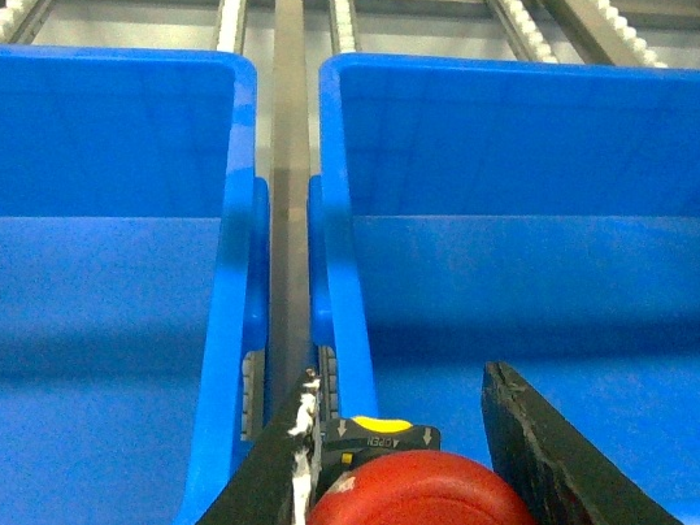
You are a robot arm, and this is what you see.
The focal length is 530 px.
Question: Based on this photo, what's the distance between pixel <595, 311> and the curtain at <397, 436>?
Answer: Not in this picture.

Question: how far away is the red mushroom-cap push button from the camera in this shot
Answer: 6.7 centimetres.

